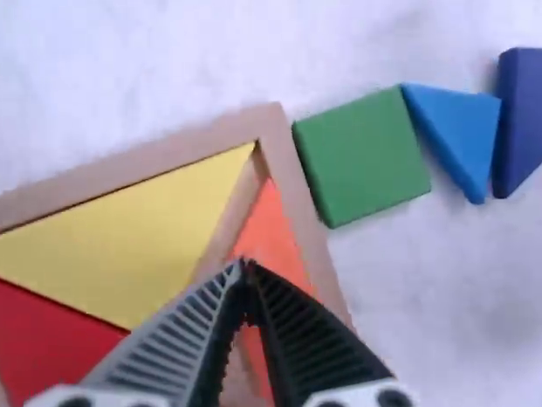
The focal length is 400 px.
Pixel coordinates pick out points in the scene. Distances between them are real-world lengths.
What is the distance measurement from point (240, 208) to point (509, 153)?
84 mm

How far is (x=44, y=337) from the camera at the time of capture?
0.116 m

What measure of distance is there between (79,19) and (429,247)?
127mm

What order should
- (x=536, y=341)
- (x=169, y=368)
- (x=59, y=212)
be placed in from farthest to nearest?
(x=536, y=341), (x=59, y=212), (x=169, y=368)

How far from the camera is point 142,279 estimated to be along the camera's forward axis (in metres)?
0.118

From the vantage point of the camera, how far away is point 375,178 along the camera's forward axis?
0.120m

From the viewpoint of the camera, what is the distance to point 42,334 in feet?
0.379

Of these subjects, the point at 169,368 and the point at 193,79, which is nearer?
the point at 169,368

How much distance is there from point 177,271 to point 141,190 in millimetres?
26

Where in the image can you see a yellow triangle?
[137, 232]

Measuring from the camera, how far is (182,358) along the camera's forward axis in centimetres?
8.8

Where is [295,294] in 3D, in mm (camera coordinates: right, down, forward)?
(7, 24, 107)

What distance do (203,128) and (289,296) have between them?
0.175ft

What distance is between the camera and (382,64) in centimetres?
12.3

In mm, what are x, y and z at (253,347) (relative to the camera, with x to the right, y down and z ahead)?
(-6, 46, 127)

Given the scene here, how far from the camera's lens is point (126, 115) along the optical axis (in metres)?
0.118

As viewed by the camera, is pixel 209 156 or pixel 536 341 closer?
pixel 209 156

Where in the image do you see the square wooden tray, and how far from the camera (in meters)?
(163, 156), 0.115 meters

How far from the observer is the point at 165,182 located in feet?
0.376
